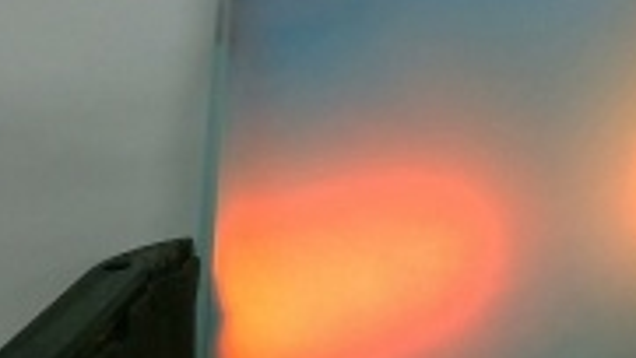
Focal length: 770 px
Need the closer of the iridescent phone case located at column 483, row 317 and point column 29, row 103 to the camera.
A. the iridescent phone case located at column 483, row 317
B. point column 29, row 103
A. the iridescent phone case located at column 483, row 317
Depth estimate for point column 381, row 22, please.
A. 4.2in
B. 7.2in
A. 4.2in
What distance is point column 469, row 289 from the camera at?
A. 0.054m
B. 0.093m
B. 0.093m
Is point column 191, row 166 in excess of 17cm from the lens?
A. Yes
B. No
B. No
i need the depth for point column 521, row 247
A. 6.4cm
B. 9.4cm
B. 9.4cm
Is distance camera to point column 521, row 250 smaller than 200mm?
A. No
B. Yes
B. Yes
